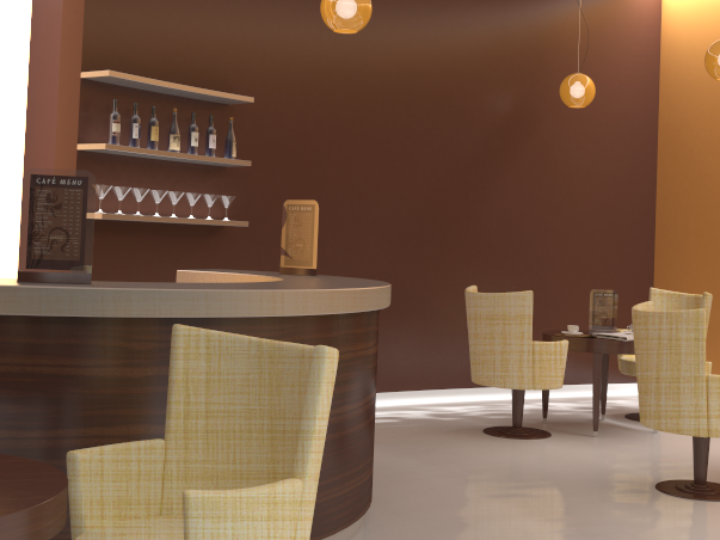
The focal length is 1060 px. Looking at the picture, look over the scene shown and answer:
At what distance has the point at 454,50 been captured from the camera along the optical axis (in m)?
8.81

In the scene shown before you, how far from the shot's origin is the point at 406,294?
8661mm

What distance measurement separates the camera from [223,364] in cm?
325

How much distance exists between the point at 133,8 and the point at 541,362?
11.7ft

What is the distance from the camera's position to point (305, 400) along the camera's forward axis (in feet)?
9.14

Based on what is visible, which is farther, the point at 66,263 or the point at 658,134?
the point at 658,134

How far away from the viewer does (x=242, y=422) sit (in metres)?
3.21

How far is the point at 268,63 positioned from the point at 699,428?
160 inches

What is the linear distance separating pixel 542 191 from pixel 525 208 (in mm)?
234

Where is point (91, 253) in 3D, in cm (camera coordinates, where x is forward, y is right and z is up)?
(390, -98, 6)

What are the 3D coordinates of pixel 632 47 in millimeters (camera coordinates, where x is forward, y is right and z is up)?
(9636, 2524, 2062)

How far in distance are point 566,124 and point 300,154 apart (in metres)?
2.72

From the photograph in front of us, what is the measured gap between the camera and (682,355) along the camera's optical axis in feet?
18.1

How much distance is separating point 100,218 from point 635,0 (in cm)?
567

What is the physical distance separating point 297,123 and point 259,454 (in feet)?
16.7

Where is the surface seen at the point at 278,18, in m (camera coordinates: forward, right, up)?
(7.80, -0.60, 1.87)

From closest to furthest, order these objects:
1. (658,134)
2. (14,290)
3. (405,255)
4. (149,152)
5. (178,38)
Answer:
(14,290), (149,152), (178,38), (405,255), (658,134)

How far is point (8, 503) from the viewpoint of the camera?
7.92 feet

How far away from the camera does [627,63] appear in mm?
9624

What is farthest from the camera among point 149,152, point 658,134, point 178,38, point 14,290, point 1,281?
point 658,134

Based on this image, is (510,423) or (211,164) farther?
(510,423)

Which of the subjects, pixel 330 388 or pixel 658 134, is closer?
pixel 330 388

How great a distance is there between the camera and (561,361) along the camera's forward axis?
723cm
